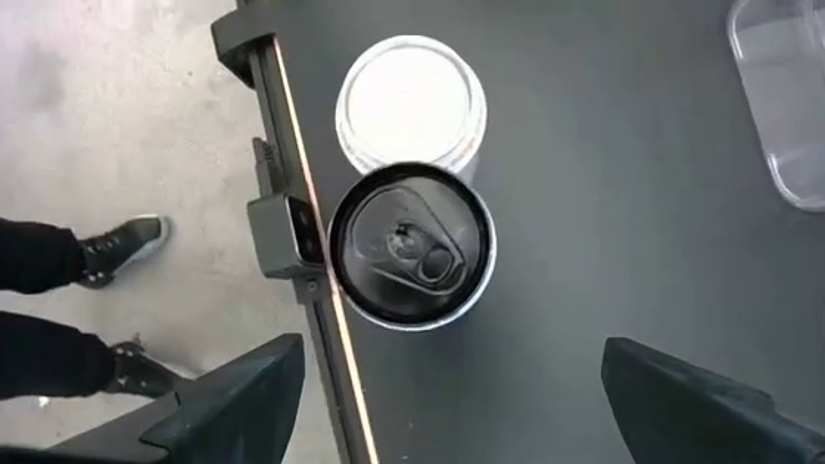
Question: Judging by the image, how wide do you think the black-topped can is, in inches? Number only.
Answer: 2.1

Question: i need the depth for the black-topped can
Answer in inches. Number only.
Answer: 6.1

